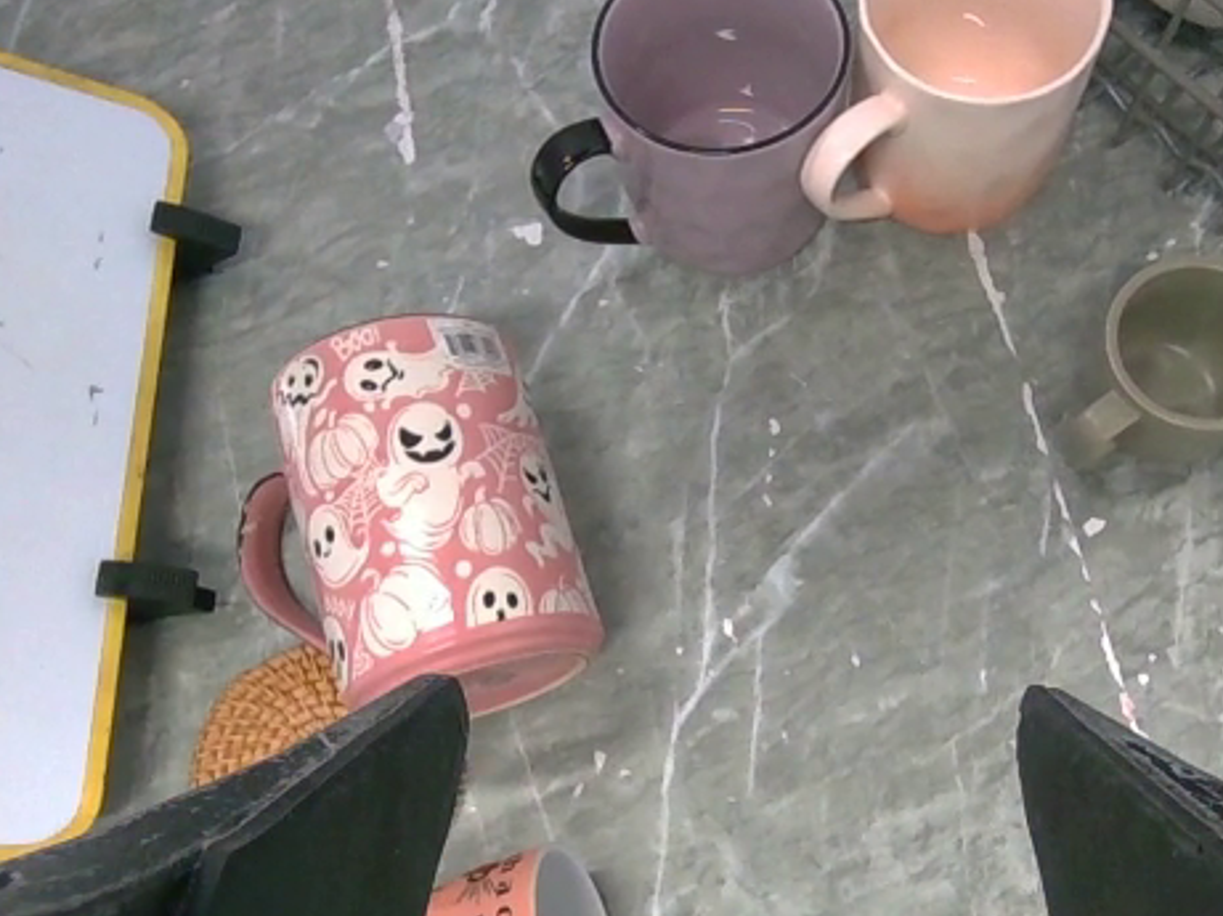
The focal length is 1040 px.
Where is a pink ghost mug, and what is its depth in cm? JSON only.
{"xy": [417, 484], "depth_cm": 31.6}
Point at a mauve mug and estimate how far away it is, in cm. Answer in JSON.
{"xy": [717, 43], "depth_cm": 39.8}
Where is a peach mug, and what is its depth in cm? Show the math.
Position in the image: (982, 19)
Edge pixels: (861, 45), (1075, 109)
Size in pixels = sqrt((1075 - 861)^2 + (109 - 45)^2) = 223 px
True size ≈ 7.9 cm
Depth = focal length * true size / size in pixels = 1040 * 7.9 / 223 = 36.8 cm
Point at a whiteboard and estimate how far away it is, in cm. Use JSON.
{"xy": [35, 165], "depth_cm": 39.0}
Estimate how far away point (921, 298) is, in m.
0.42
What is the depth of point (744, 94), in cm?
42.3
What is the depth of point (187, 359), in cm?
42.5
